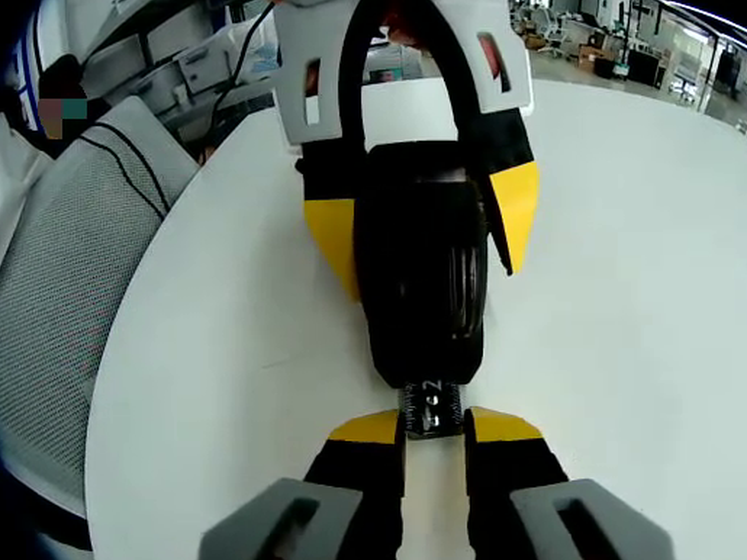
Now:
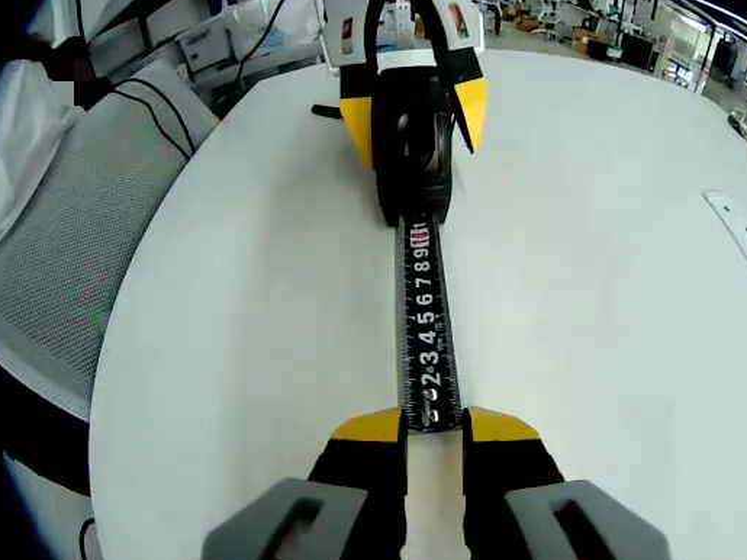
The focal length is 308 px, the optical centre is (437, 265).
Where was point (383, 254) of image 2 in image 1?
hidden
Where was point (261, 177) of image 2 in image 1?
[233, 269]
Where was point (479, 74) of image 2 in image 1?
[527, 154]
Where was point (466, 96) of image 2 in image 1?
[506, 190]
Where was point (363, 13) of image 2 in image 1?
[337, 53]
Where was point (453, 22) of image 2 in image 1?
[486, 65]
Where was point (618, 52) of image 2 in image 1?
[625, 70]
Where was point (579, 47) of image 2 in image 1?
[586, 65]
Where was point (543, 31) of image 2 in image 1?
[549, 49]
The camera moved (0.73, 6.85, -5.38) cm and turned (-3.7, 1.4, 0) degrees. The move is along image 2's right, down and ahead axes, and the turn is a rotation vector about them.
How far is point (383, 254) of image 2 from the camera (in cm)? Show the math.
Same point in image 1: hidden, so can't triangulate
Estimated depth: about 17.8 cm
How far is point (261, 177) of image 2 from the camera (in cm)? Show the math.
Same point in image 1: (233, 269)
Lens distortion: too large to triangulate
Estimated depth: about 23.2 cm
